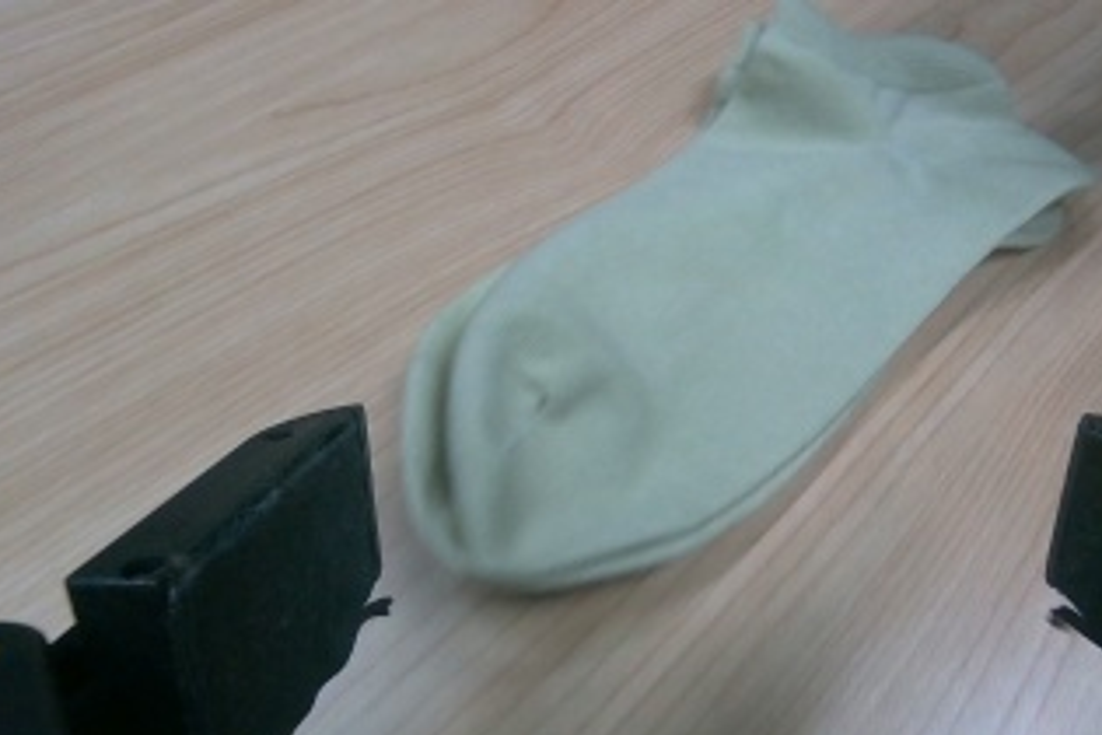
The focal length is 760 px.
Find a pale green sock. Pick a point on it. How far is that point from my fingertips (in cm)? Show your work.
Where the fingertips would meet: at (712, 464), depth: about 11.2 cm
Pale green sock: at (645, 369), depth: about 15.5 cm
Forward = object depth - fingertip depth = 15.5 - 11.2 = 4.3 cm
Right of the fingertips: about -1.0 cm
Down from the fingertips: about -1.7 cm
Total distance = sqrt(forward^2 + right^2 + down^2) = sqrt(4.3^2 + (-1.0)^2 + (-1.7)^2) = 4.7 cm
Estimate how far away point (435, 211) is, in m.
0.183
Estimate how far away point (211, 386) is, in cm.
15.3
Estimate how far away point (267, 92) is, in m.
0.201
